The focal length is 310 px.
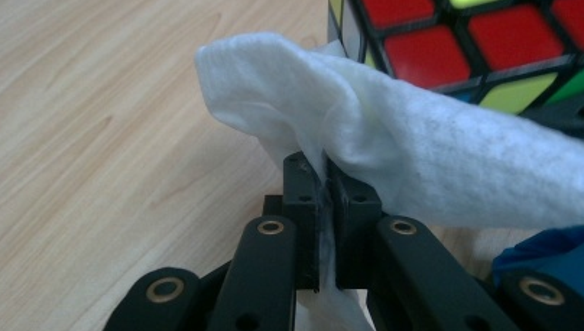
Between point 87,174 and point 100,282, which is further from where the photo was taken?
point 87,174

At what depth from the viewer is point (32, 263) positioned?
143mm

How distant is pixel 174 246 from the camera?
0.146 m

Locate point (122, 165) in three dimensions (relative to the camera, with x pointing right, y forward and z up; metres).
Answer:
(-0.089, 0.164, 0.000)

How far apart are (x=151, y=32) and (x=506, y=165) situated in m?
0.212

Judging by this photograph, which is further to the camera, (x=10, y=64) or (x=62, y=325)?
(x=10, y=64)

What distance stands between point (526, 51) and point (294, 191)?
0.194 feet

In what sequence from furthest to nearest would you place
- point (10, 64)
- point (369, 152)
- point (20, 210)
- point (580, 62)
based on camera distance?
point (10, 64) > point (20, 210) > point (369, 152) > point (580, 62)

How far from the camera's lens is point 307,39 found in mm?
201

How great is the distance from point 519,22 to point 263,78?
2.48 inches

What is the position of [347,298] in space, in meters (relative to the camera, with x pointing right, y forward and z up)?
(0.015, 0.087, -0.037)

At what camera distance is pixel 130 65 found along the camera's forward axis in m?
0.192

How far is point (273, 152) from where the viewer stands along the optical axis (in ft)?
0.379

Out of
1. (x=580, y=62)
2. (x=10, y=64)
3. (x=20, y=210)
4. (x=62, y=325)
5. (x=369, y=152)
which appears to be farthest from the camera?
(x=10, y=64)

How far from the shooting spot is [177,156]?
166mm

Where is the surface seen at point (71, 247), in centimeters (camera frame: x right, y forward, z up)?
(-10.4, 14.6, -3.9)

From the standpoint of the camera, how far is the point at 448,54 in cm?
7.0

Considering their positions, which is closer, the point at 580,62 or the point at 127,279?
the point at 580,62

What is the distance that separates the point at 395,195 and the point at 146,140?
13.8 cm

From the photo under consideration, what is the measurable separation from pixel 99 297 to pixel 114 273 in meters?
0.011

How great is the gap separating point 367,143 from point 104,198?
13.7cm

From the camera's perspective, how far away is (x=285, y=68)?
3.54 inches

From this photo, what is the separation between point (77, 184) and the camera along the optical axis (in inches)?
6.27
